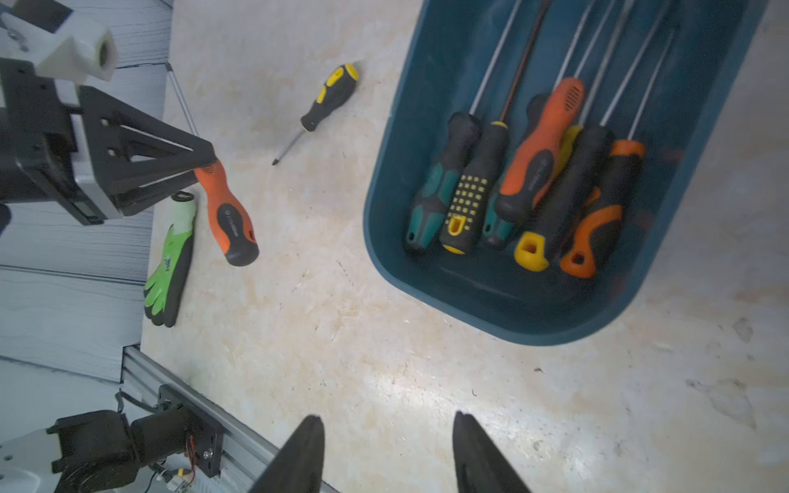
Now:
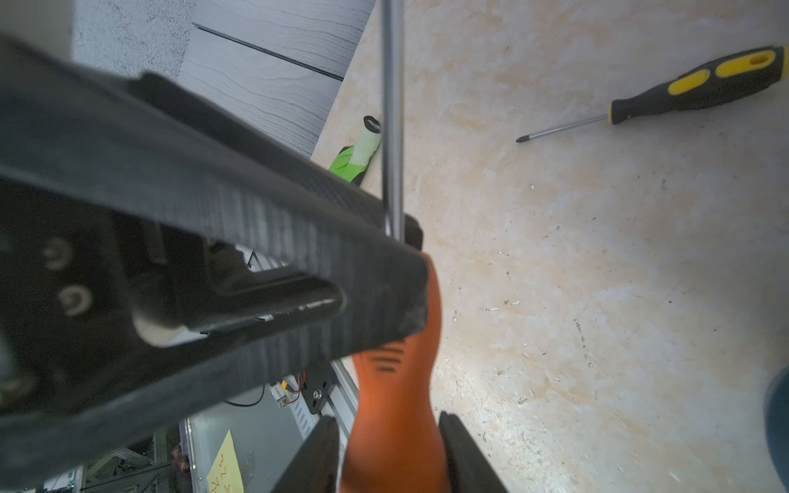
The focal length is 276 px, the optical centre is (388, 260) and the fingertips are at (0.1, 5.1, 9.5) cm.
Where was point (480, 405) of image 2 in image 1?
[314, 361]
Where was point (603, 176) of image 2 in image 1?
[319, 164]
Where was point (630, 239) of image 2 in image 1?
[342, 194]
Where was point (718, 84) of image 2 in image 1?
[331, 90]
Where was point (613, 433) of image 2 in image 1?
[376, 318]
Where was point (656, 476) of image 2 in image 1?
[401, 328]
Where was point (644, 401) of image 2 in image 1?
[381, 287]
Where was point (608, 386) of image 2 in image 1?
[364, 291]
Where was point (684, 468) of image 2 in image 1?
[408, 312]
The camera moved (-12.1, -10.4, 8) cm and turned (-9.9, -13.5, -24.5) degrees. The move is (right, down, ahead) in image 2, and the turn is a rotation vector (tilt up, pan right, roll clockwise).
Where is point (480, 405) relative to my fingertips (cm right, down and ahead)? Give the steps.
In image 1: (314, 361)
Lens distortion: small
Without the rotation = (314, 361) rotated by (9.9, 13.5, 24.5) degrees = (358, 285)
Parallax in x = 358 − 480 = -122 px
Pixels from centre = 358 − 388 = -30 px
Depth = (focal length × move right − pixels from centre × move ahead) ÷ parallax = (276 × (-12.1) − (-30) × 8) ÷ (-122) = (-3339.6 − (-240)) ÷ (-122) = -3099.6 ÷ (-122) = 25.4 cm
Right of the camera ≈ 8.4 cm
Down from the camera ≈ 12.4 cm
From the fingertips = (right, down, depth) − fingertips = (8.4, 12.4, 25.4) − (0.1, 5.1, 9.5) = (8.3, 7.3, 15.9) cm
Between the fingers? no
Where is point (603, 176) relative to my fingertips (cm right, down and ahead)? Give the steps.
In image 1: (319, 164)
Lens distortion: small
Without the rotation = (319, 164) rotated by (9.9, 13.5, 24.5) degrees = (440, 101)
Parallax in x = 440 − 603 = -163 px
Pixels from centre = 440 − 388 = 52 px
Depth = (focal length × move right − pixels from centre × move ahead) ÷ parallax = (276 × (-12.1) − 52 × 8) ÷ (-163) = (-3339.6 − 416) ÷ (-163) = -3755.6 ÷ (-163) = 23.0 cm
Right of the camera ≈ 17.9 cm
Down from the camera ≈ -6.6 cm
From the fingertips = (right, down, depth) − fingertips = (17.9, -6.6, 23.0) − (0.1, 5.1, 9.5) = (17.8, -11.7, 13.5) cm
Between the fingers? no
